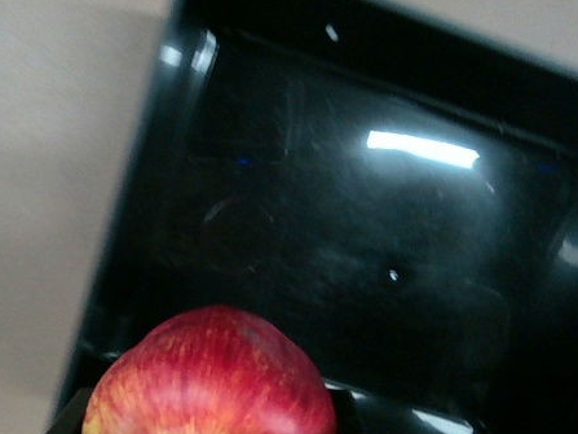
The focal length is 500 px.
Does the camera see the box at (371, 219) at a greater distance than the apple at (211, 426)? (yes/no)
Yes

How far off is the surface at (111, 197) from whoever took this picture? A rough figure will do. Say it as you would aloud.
Thirty centimetres

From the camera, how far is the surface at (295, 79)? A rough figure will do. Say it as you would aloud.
Thirty centimetres

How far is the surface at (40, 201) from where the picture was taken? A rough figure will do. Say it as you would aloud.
Thirty centimetres

